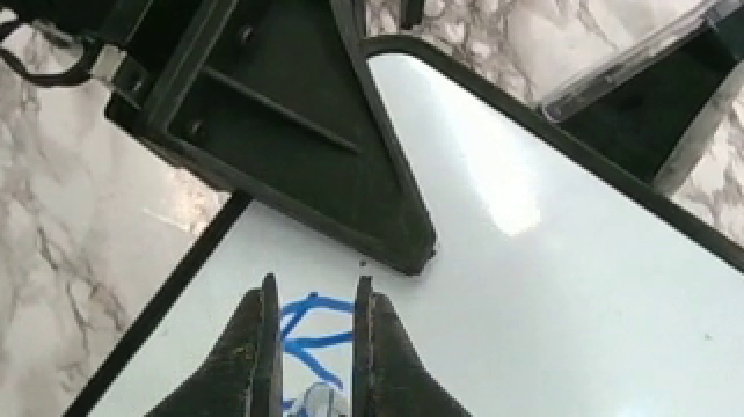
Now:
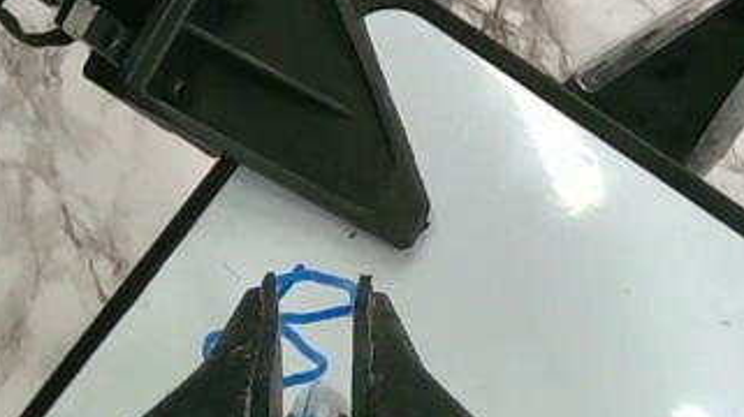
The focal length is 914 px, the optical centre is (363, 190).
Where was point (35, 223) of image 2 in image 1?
[12, 246]
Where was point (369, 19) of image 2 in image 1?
[372, 62]
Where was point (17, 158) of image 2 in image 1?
out of view
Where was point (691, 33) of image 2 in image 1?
[652, 68]
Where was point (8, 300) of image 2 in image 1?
out of view
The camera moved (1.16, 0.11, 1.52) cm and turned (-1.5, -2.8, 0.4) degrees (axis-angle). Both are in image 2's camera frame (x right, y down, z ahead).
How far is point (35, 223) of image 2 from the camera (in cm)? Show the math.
In image 1: (12, 246)
Lens distortion: small
Corrected for the turn = (12, 246) rotated by (1.5, 2.8, -0.4) degrees = (63, 224)
Disparity in x = 63 - 35 = 28 px
Pixels from centre = 63 - 363 = -300 px
Depth = (focal length * move right - pixels from centre * move ahead) / disparity = (914 * 1.16 - (-300) * 1.52) / 28 = (1060.24 - (-456)) / 28 = 1516.24 / 28 = 54.2 cm
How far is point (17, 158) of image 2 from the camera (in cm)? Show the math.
In image 1: out of view, so can't triangulate
Depth ~ 56.8 cm
